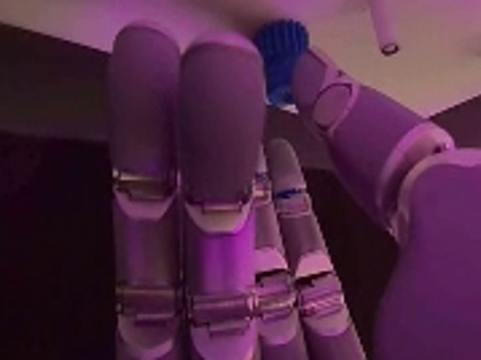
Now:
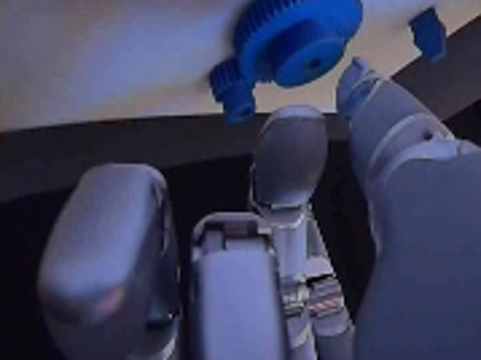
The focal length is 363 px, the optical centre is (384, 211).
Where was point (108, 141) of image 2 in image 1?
[103, 91]
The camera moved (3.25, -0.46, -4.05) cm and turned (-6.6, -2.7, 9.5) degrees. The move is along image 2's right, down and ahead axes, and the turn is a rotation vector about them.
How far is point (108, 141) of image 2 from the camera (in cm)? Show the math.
Same point in image 1: (103, 91)
Lens distortion: too large to triangulate
Depth by eye ≈ 17.0 cm
